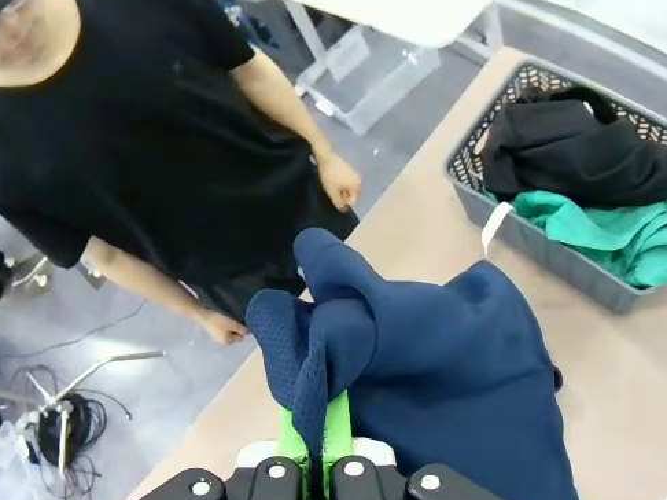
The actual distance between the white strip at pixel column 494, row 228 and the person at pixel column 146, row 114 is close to 46.2 centimeters.
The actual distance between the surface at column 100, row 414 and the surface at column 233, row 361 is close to 71.3 centimeters.
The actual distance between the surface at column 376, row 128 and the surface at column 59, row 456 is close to 194.8 centimeters.
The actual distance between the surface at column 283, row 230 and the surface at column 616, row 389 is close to 59.8 centimeters.
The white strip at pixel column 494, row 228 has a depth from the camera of 56.8 centimeters.
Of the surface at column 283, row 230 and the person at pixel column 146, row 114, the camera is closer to the person at pixel column 146, row 114.
